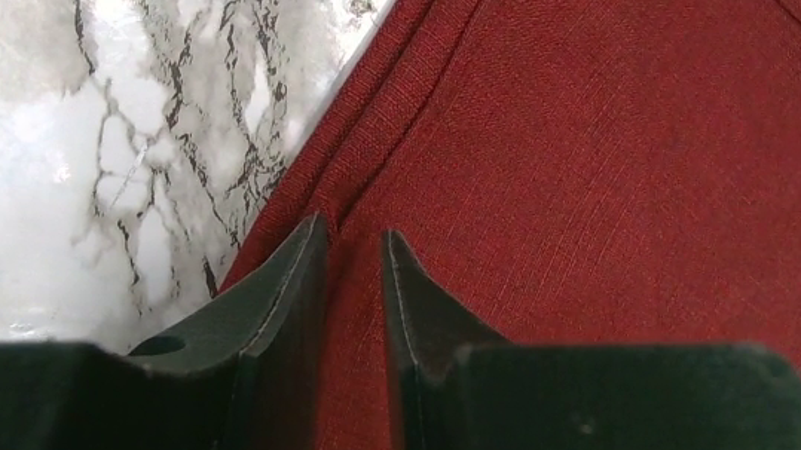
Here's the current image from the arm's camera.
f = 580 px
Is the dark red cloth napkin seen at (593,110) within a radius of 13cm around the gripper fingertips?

yep

